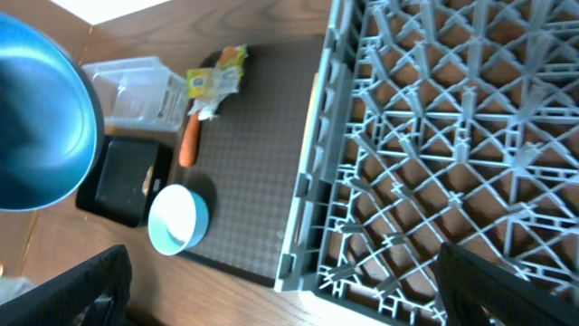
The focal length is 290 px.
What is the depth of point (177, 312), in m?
0.525
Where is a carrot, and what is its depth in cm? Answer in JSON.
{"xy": [187, 154], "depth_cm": 56.6}
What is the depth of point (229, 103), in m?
0.566
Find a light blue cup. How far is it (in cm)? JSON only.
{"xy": [177, 213], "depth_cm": 55.7}
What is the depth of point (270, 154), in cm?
49.4
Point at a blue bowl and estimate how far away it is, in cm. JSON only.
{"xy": [51, 112], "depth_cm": 32.0}
